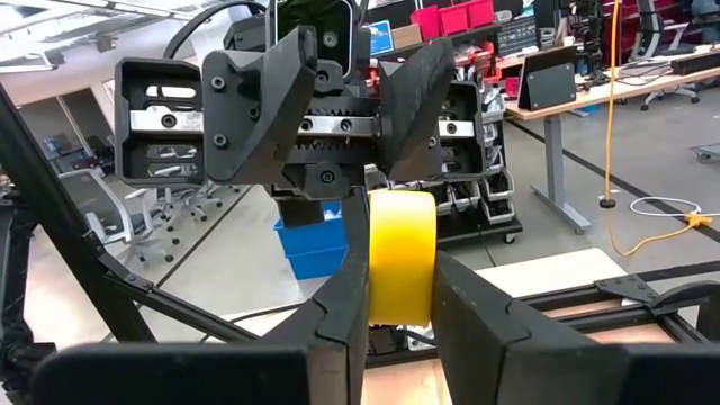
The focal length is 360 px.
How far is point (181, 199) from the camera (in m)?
3.976
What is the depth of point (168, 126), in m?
0.160
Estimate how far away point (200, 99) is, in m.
0.174
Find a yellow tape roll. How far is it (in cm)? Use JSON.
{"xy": [403, 226], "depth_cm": 9.6}
